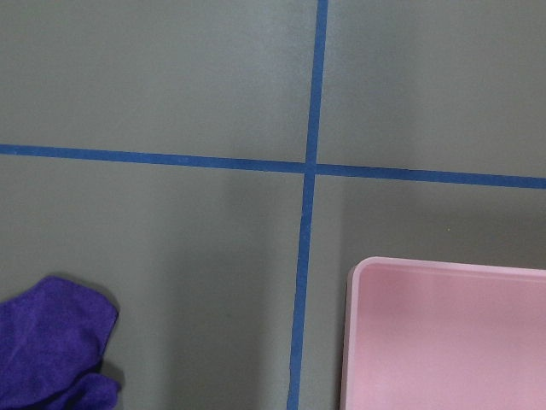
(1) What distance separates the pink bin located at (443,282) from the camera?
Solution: 34.1 cm
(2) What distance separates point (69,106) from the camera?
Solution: 38.9 cm
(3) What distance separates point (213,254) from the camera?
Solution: 36.5 cm
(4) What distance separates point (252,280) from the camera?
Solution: 36.0 cm
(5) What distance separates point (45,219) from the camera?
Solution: 38.1 cm
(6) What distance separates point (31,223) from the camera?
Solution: 38.1 cm
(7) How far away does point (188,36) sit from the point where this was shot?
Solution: 38.8 cm
